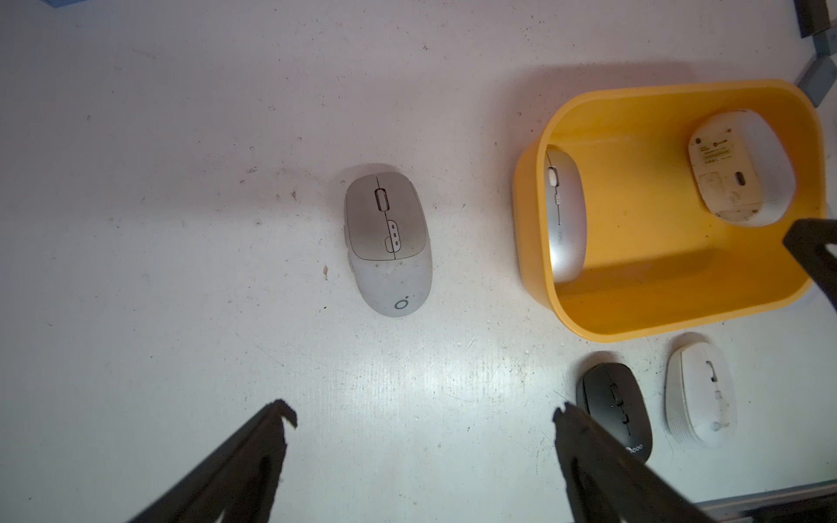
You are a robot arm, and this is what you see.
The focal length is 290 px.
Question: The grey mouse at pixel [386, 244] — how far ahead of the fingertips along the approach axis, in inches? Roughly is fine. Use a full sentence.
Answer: The approach depth from the fingertips to the grey mouse at pixel [386, 244] is about 5 inches.

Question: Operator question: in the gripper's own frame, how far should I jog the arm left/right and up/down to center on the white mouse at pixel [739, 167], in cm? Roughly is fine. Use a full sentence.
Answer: To center the white mouse at pixel [739, 167] on the tool axis, the gripper moves 27 centimeters to the right and 4 centimeters up.

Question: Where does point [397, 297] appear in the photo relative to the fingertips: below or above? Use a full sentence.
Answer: In the photo, point [397, 297] is above the fingertips.

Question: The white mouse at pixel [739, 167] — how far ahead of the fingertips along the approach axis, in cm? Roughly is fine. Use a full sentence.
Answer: Counting only the direction the gripper points, the white mouse at pixel [739, 167] is ahead of the jaw tips by 19 centimeters.

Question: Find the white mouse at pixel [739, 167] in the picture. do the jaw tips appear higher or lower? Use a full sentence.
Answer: In the picture, the jaw tips appear lower than the white mouse at pixel [739, 167].

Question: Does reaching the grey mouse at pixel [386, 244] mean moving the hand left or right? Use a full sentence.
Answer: For alignment with the grey mouse at pixel [386, 244], the direction of travel is left.

